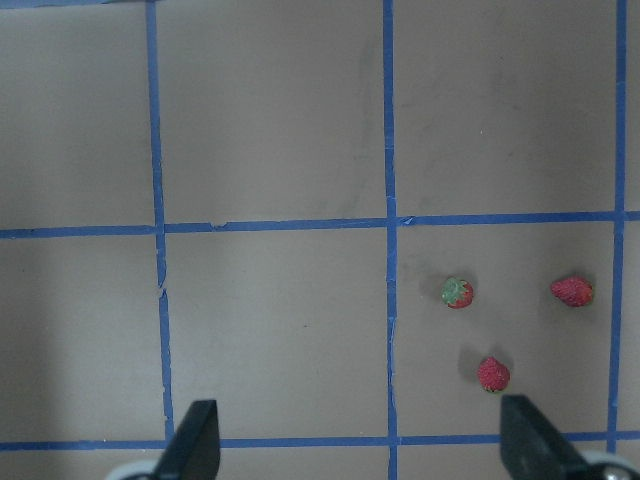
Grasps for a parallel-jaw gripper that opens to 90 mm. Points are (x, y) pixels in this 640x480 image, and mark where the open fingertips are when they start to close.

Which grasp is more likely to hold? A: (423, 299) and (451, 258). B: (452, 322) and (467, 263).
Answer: B

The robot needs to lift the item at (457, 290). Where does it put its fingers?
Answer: [[439, 311], [469, 271]]

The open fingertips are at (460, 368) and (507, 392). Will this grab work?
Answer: Yes

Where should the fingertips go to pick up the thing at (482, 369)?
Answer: [[470, 387], [507, 355]]

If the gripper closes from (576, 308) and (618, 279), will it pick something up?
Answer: No

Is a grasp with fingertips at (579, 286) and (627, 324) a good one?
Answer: No

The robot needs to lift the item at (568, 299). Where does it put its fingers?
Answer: [[558, 312], [577, 266]]

